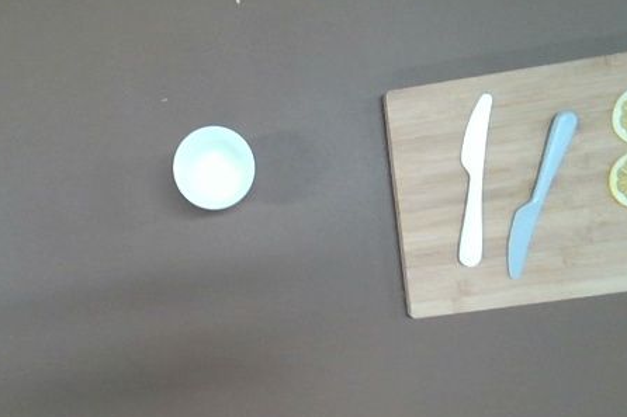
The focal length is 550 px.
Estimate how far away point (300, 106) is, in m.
0.574
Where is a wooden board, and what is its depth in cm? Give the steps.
Pixel: (595, 245)
Edges: (531, 68), (561, 297)
Apparent span = sqrt((561 - 531)**2 + (297 - 68)**2) = 231 px
Real span ~ 23.7 cm
Depth = focal length * real span / apparent span = 550 * 23.7 / 231 = 56.4 cm
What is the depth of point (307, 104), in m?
0.573
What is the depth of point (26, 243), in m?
0.612
